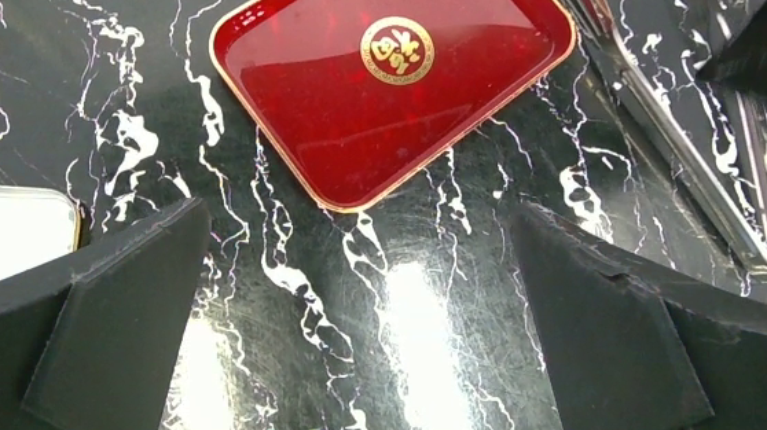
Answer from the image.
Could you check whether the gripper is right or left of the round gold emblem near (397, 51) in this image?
left

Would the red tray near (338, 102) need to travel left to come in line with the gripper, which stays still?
no

